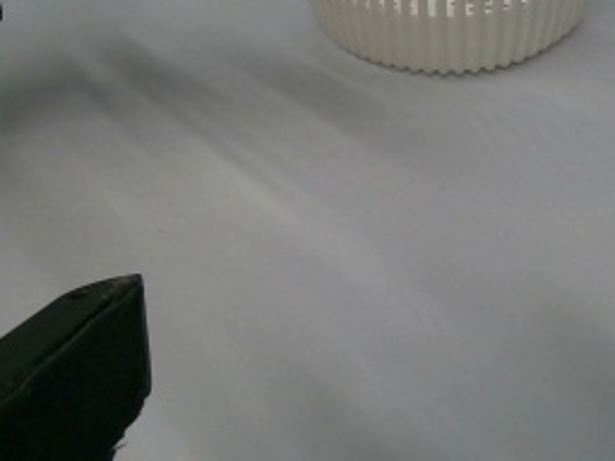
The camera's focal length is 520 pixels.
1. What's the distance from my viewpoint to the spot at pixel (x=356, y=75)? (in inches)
around 10.3 in
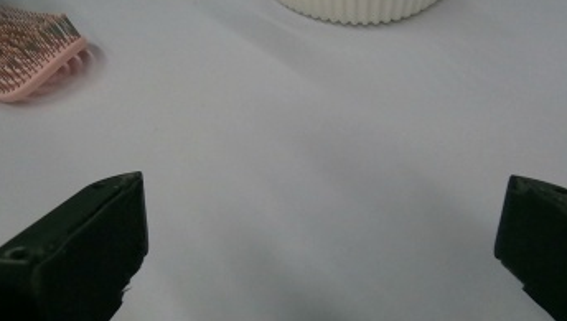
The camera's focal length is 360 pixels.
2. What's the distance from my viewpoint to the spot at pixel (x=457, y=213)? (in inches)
around 6.2 in
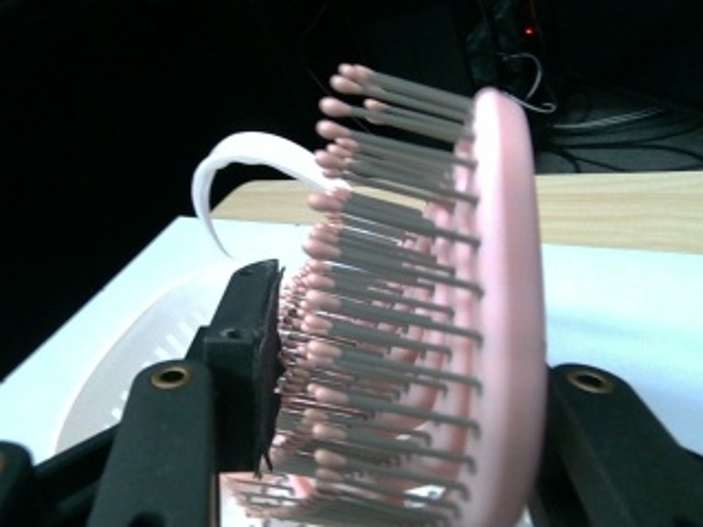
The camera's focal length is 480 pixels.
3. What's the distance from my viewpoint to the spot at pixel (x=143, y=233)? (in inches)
around 40.4 in
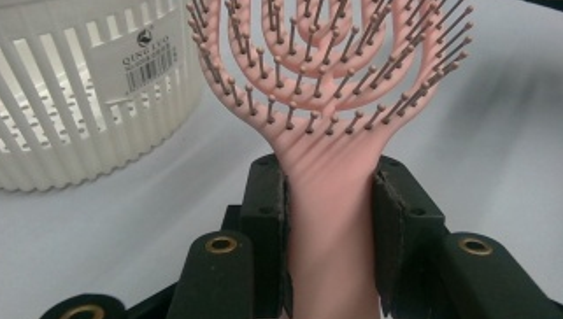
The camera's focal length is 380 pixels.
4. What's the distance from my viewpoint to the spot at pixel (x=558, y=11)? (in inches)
around 16.1 in
